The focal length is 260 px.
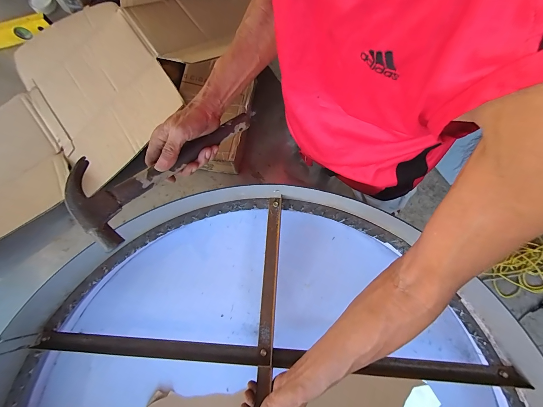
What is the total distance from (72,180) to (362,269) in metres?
0.531

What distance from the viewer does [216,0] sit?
28.83 inches

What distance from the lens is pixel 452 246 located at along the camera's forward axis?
0.232 meters

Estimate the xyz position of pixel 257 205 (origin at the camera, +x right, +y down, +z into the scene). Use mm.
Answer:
(-29, 5, 523)

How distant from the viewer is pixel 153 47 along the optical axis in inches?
24.09

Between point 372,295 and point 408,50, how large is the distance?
0.283 m

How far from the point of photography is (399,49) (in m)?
0.184

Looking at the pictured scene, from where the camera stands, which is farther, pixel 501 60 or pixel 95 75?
pixel 95 75

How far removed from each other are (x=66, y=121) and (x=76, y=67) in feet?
0.480

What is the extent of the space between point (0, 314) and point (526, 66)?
0.867 meters

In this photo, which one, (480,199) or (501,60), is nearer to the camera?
(501,60)

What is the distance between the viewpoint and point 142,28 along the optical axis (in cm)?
63.1

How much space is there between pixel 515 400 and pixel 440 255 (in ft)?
1.368

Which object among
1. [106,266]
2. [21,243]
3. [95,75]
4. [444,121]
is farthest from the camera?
[95,75]

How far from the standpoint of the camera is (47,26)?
0.752 metres

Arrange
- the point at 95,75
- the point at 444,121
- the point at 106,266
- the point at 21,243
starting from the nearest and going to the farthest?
the point at 444,121 → the point at 106,266 → the point at 21,243 → the point at 95,75

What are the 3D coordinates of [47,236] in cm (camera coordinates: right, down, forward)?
(-51.6, 7.7, 59.6)

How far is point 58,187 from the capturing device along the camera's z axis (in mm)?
632

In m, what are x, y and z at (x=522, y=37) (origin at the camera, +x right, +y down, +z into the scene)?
(0.127, -0.084, 0.130)

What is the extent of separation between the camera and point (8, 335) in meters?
0.407

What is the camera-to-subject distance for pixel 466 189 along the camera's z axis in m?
0.201

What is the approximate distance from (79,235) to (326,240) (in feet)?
1.909

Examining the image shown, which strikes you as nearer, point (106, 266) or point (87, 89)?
point (106, 266)
